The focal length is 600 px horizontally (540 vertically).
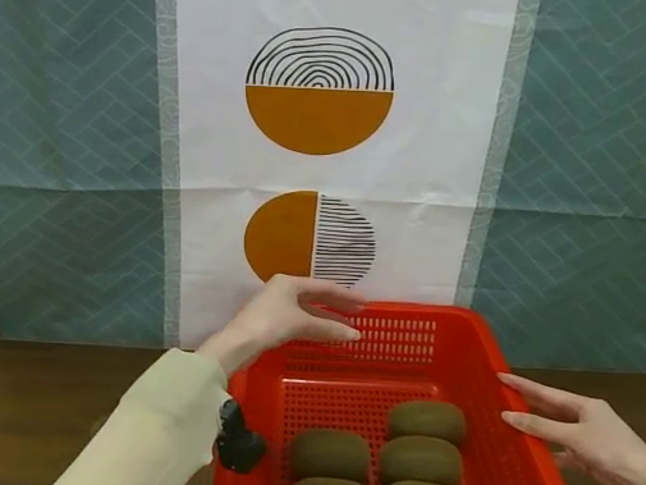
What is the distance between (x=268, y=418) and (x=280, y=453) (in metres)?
0.05

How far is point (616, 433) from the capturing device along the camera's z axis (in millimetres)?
508

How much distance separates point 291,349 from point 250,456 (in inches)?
11.18

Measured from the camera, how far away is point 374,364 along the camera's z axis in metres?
0.71

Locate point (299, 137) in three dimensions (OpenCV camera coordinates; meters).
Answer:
(-0.026, -0.125, 0.649)

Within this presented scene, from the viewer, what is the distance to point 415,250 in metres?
0.71

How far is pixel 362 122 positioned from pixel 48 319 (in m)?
0.48

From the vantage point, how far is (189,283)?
2.395 feet

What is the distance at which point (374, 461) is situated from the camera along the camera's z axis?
0.62 m

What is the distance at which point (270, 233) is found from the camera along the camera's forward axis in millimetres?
693

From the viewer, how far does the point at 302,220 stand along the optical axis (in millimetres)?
683

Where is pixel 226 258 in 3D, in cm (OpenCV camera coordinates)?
(-11.5, 2.2, 71.2)

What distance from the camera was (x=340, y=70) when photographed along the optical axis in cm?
61.7

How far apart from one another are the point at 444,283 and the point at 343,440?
9.46 inches

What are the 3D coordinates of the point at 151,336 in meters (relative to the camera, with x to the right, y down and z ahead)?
(-0.222, 0.135, 0.765)

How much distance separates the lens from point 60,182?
0.63 meters

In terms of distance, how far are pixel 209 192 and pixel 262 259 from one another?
0.357ft

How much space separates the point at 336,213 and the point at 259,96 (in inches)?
6.56
